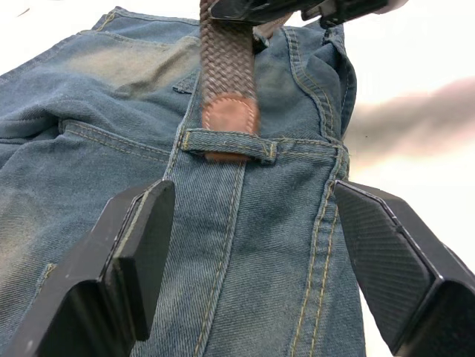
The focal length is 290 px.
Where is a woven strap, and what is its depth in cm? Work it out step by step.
Pixel: (230, 100)
Endpoints: (229, 22), (231, 130)
Apparent size = √((231 − 229)² + (130 − 22)²) = 108 px
Physical size ≈ 7.5 cm
Depth = focal length × physical size ÷ apparent size = 290 × 7.5 ÷ 108 = 20.1 cm
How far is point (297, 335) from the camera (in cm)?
13.6
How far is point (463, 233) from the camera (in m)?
0.157
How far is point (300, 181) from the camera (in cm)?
17.8
